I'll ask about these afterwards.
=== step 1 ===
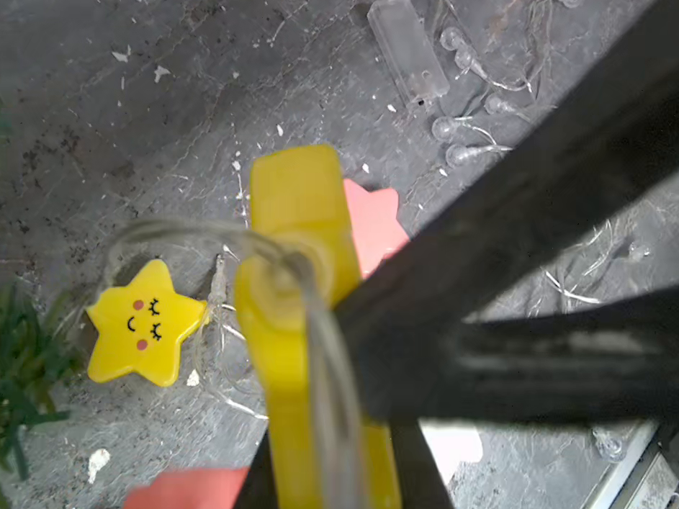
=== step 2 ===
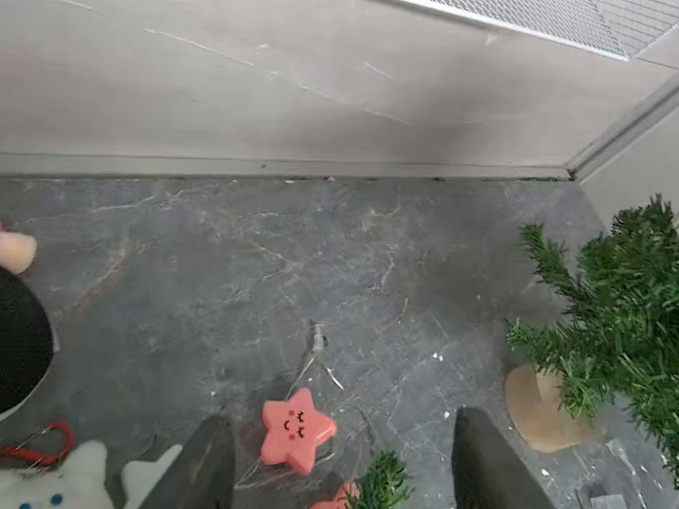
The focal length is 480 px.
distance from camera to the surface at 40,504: 30.4 cm
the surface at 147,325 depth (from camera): 40.6 cm
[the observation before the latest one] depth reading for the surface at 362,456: 7.1 cm
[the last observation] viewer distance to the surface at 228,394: 41.4 cm
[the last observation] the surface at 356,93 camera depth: 51.1 cm
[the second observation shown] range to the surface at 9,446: 33.3 cm
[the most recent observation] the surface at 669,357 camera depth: 37.8 cm
